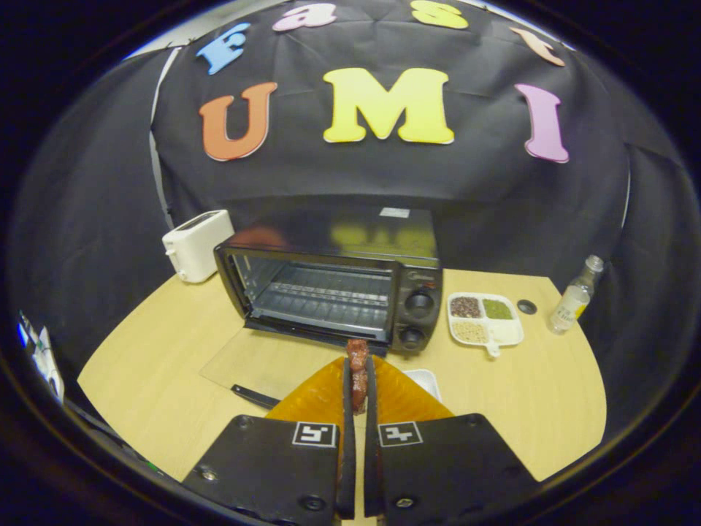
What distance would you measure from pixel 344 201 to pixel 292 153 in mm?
227

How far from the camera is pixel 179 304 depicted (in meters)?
0.492

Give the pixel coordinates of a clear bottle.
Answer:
(575,295)

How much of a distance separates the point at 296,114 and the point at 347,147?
0.652 ft

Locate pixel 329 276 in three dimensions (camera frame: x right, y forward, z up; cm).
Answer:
(-4.4, 49.7, -3.3)

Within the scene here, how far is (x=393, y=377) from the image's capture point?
112mm

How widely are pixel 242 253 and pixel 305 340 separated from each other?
20.8 centimetres

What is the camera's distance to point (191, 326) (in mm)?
422

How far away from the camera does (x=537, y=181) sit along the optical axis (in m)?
0.471

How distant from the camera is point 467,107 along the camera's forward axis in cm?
42.4

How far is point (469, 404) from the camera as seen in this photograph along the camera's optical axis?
9.79 inches

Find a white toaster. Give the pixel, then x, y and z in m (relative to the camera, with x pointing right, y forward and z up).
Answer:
[198,244], at (-0.406, 0.528, 0.059)

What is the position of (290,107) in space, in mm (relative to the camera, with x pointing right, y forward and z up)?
(-181, 515, 519)

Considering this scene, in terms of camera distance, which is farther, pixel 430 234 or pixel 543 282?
pixel 543 282

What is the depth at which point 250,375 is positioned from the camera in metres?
0.323

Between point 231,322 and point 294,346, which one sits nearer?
point 294,346

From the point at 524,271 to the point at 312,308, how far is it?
2.270 ft

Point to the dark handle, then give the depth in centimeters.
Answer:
(256, 397), 26.0 centimeters

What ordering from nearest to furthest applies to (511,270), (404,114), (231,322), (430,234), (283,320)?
(430,234)
(283,320)
(231,322)
(404,114)
(511,270)

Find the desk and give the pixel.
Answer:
[156,365]

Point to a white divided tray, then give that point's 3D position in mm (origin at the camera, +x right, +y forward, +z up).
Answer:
(485,318), at (256, 381, -121)

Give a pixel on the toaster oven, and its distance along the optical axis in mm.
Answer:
(331, 286), 470 mm

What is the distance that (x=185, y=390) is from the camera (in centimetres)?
26.9
